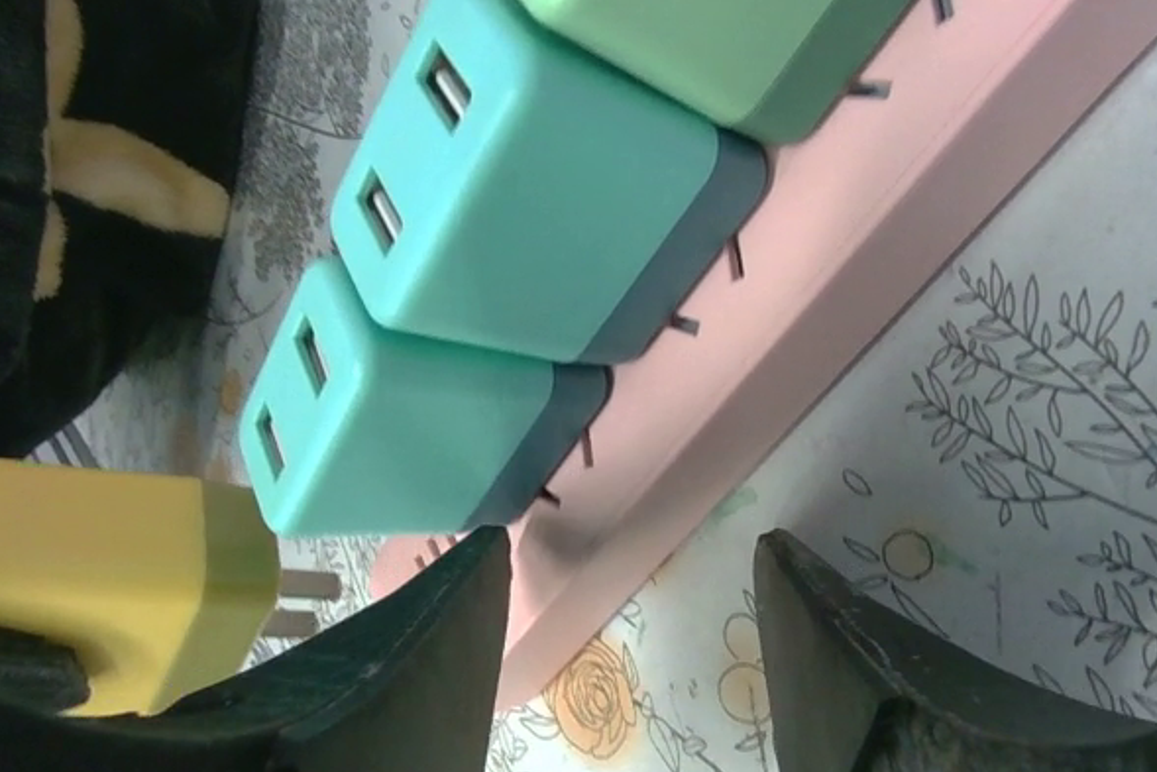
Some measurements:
Q: In the wrist camera image, does the pink power strip need to be moved right or left to be at the yellow plug seen at column 116, row 562?
A: Left.
Q: With an aperture of 2.3 centimetres, is the gripper too narrow for the teal plug seen at column 545, row 201? (Y/N)
A: Y.
Q: Camera directions only: what left/right, up/down and forward/back move takes the teal plug seen at column 545, row 201 to the yellow plug seen at column 116, row 562? Answer in cm.
A: 6.8 centimetres to the left, 4.7 centimetres down, 2.7 centimetres forward.
Q: To get to the pink power strip, does the teal plug seen at column 545, row 201 need to travel up or down in the frame?
A: Up.
